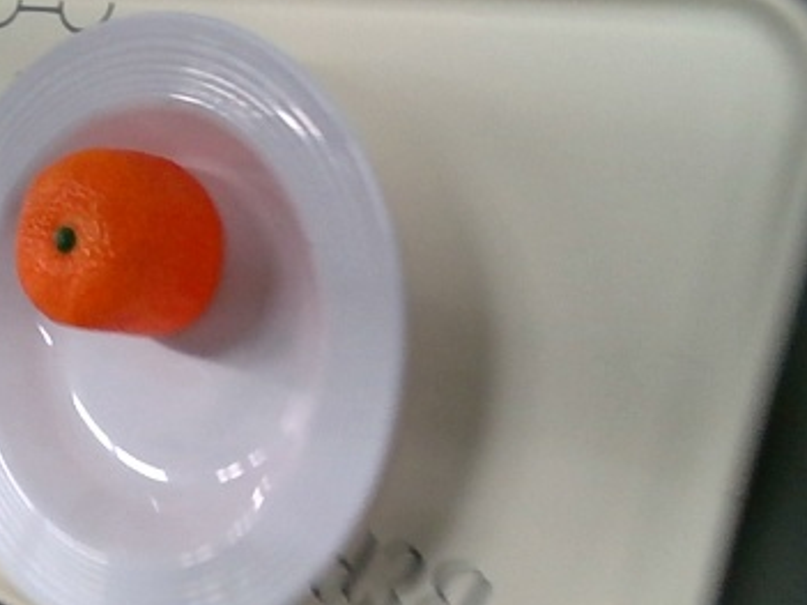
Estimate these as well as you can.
[request] Scanned at equal distance, which of the plate at pixel <231, 491> or the orange at pixel <118, 242> would fill fewer pixels of a time-of-flight sensor's image?
[reply] the orange
[request] Someone directly behind the camera, looking where it looks, wants to face the plate at pixel <231, 491>. Should they turn right or left?
[reply] left
[request] Suppose two copies of the plate at pixel <231, 491> slid sideways at the same speed in opposite directions. Which way, left or right, is the one that exits the photo first going?
[reply] left
